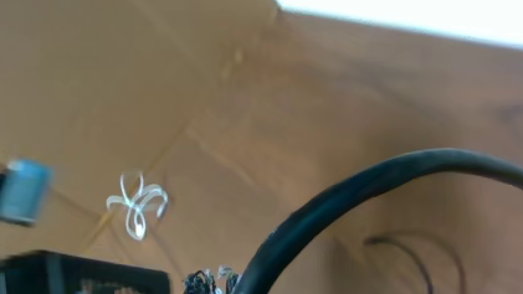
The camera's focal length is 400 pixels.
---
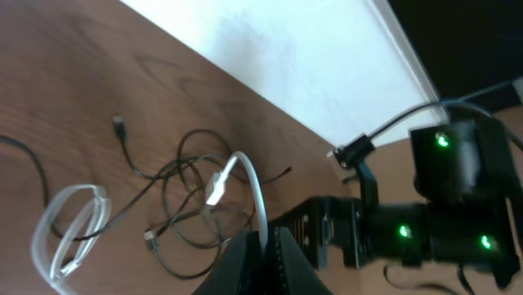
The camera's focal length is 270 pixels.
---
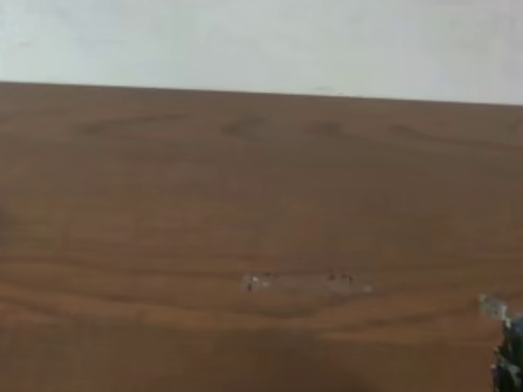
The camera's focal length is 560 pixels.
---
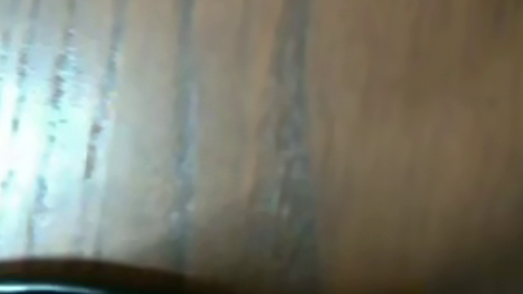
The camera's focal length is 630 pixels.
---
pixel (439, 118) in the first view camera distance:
22.6 inches.
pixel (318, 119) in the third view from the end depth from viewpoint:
34.7 inches.
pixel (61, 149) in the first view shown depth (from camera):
28.8 inches.
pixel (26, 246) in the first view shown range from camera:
29.9 inches.
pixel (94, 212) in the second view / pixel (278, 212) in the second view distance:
16.9 inches.
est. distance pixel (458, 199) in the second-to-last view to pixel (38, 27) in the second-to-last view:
17.5 inches.
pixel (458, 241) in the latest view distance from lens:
3.9 inches.
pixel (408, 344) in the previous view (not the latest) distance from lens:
13.1 inches.
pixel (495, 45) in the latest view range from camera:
3.8 inches.
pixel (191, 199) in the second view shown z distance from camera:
20.2 inches.
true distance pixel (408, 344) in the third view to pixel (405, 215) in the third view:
5.2 inches.
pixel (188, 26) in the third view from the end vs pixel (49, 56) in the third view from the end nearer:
Pixel (49, 56) in the third view from the end.
